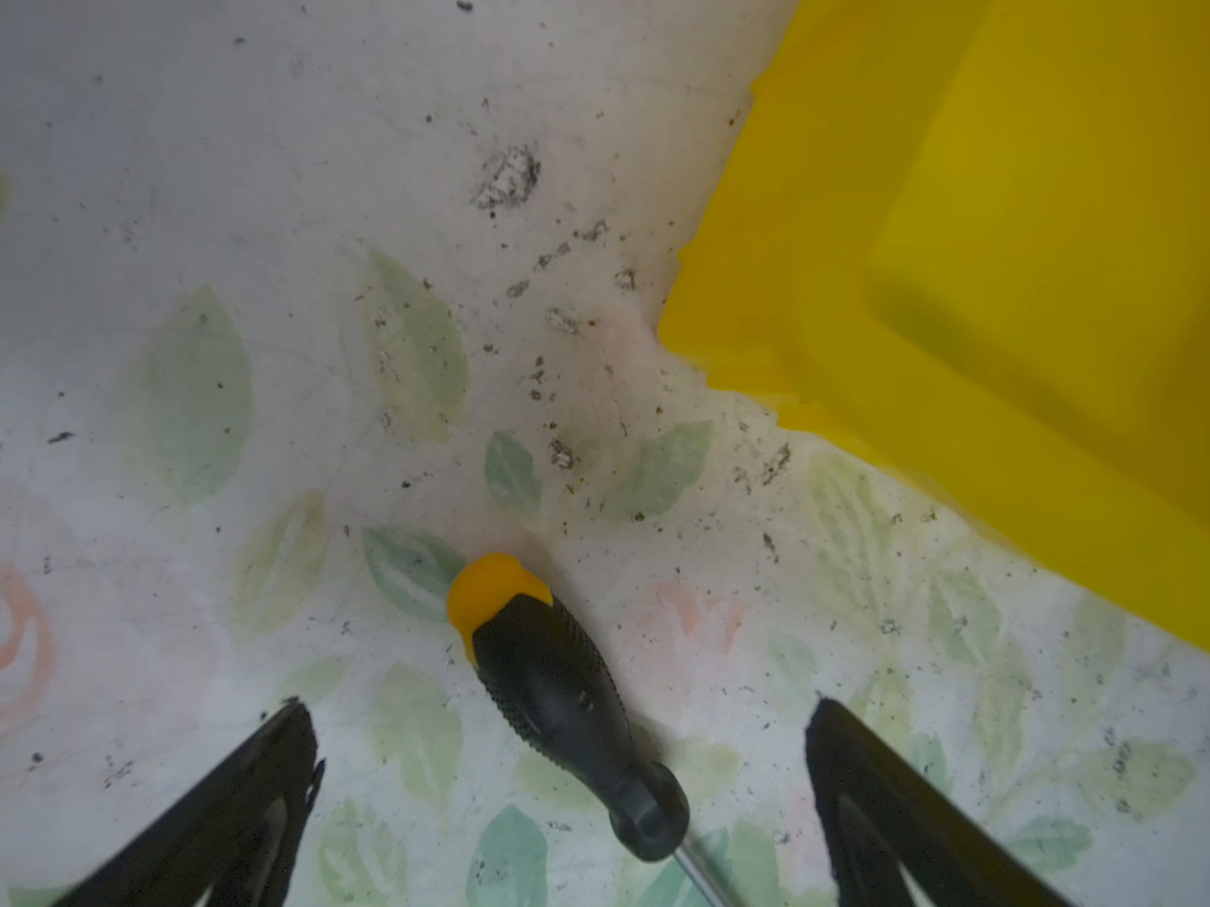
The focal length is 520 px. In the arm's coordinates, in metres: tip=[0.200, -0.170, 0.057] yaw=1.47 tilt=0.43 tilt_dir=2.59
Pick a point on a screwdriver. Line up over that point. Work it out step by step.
Screwdriver: at (533, 657)
Going straight down, the gripper lands at: (542, 677)
Gap right in the image: about -0.002 m
Gap up in the image: about 0.004 m
Image right, in the arm's axes = (cos(yaw), sin(yaw)) = (cos(1.47), sin(1.47)) = (0.101, 0.995)
Image up, in the arm's axes = (-sin(yaw), cos(yaw)) = (-0.995, 0.101)
Move = gap right * image right + gap up * image up = -0.002 * (0.101, 0.995) + 0.004 * (-0.995, 0.101) = (-0.004, -0.002) m
Target = tip + move = (0.200, -0.170) + (-0.004, -0.002) = (0.196, -0.172) m
Length of the move = sqrt((-0.004)^2 + (-0.002)^2) = 0.004 m
Lined up already (within 0.02 m)? 0.004 < 0.02, so yes
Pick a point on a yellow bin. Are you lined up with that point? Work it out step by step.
Yellow bin: at (1001, 272)
Going straight down, the gripper lands at: (542, 677)
Gap right in the image: about 0.138 m
Gap up in the image: about 0.091 m
Image right, in the arm's axes = (cos(yaw), sin(yaw)) = (cos(1.47), sin(1.47)) = (0.101, 0.995)
Image up, in the arm's axes = (-sin(yaw), cos(yaw)) = (-0.995, 0.101)
Move = gap right * image right + gap up * image up = 0.138 * (0.101, 0.995) + 0.091 * (-0.995, 0.101) = (-0.077, 0.147) m
Target = tip + move = (0.200, -0.170) + (-0.077, 0.147) = (0.123, -0.023) m
Length of the move = sqrt((-0.077)^2 + 0.147^2) = 0.166 m
Lined up (within 0.02 m)? 0.166 >= 0.02, so no
